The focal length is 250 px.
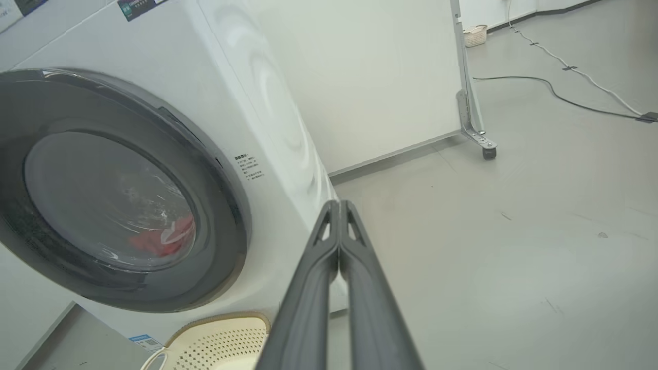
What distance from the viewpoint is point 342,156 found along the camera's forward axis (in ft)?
3.147

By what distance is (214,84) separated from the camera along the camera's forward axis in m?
0.334

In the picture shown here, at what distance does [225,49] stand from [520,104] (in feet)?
3.756

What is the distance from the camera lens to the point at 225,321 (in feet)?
1.768

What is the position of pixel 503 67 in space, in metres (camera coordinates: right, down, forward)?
(0.986, -0.764, 1.373)

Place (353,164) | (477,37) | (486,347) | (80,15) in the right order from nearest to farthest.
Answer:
(80,15)
(486,347)
(353,164)
(477,37)

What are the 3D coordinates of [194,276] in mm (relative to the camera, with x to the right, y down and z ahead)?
(-248, 137, 466)

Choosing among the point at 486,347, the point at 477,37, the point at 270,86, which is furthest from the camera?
the point at 477,37

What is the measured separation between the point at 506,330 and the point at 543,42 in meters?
1.819

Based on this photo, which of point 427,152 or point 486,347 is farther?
point 427,152

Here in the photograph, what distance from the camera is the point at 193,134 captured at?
1.136 feet

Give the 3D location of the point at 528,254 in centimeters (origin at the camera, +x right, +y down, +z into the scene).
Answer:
(41.2, 10.5, 50.1)

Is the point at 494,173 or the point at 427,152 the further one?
the point at 427,152

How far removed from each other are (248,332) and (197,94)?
0.478 meters

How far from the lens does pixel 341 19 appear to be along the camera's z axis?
2.451ft

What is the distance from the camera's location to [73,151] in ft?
1.315

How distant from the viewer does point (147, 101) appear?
0.324m

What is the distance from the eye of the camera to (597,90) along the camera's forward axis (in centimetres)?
83.8

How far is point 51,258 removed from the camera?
1.470ft

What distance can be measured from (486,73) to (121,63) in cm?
168.8

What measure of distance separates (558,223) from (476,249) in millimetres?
174

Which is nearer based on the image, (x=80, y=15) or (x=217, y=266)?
(x=80, y=15)

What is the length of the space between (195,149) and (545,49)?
1859 mm
